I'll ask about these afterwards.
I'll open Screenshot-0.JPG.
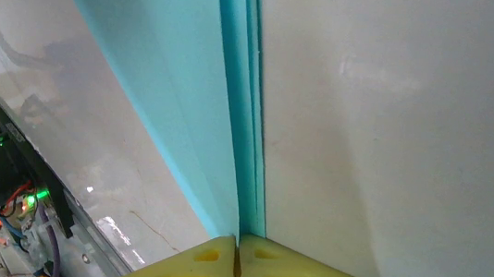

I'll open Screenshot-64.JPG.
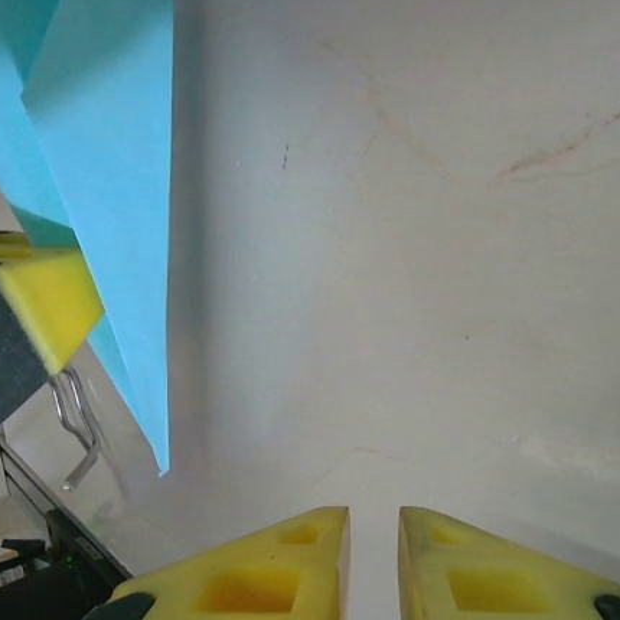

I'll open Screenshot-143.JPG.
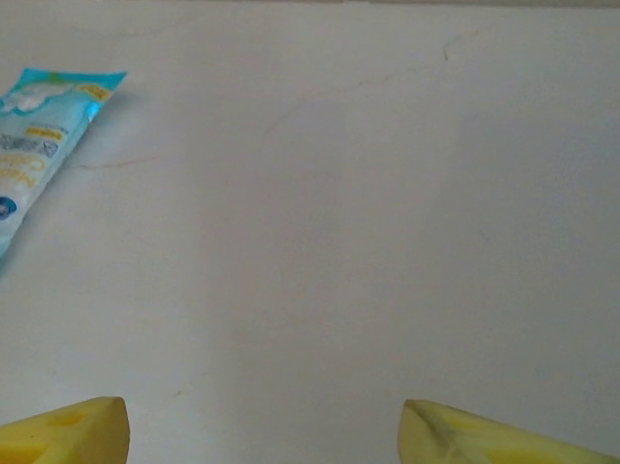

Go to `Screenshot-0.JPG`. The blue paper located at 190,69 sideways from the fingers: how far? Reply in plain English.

Something like 1.1 cm to the left.

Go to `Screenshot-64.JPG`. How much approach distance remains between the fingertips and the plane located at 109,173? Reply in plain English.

I'd say 9.6 cm.

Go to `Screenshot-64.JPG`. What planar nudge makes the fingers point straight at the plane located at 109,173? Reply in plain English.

The offset is 7.7 cm to the left and 4.0 cm up.

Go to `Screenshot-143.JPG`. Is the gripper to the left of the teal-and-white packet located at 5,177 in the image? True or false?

false

